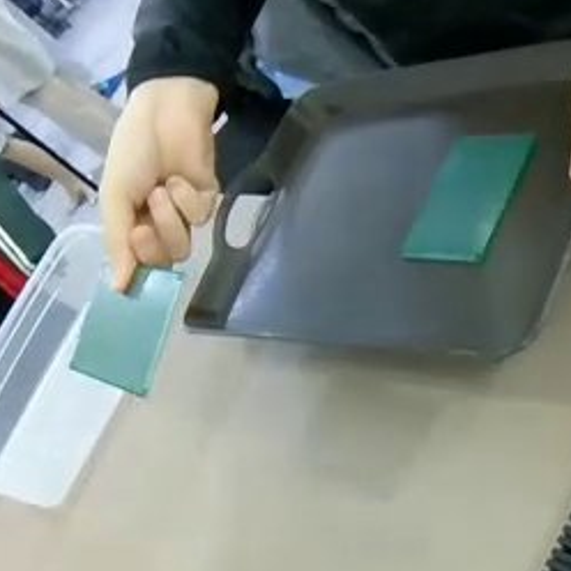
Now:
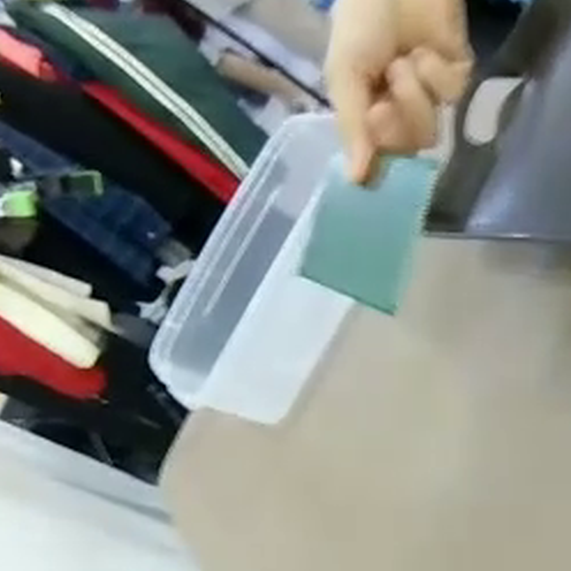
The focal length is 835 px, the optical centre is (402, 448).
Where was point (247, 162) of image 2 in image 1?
[28, 256]
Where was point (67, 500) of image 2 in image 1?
out of view
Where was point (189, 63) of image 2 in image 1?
out of view
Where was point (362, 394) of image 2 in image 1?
[131, 478]
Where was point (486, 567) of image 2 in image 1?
out of view
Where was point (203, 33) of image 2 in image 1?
out of view
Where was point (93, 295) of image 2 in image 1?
out of view
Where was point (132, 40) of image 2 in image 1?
out of view
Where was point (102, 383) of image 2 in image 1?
out of view
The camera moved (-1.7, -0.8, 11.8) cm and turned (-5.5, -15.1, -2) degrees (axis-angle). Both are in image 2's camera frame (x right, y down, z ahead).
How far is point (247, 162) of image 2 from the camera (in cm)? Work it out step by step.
Same point in image 1: (28, 256)
Lens distortion: too large to triangulate
Depth ≈ 184.6 cm
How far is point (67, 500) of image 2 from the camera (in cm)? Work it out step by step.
Same point in image 1: out of view, so can't triangulate
Depth ≈ 208.1 cm
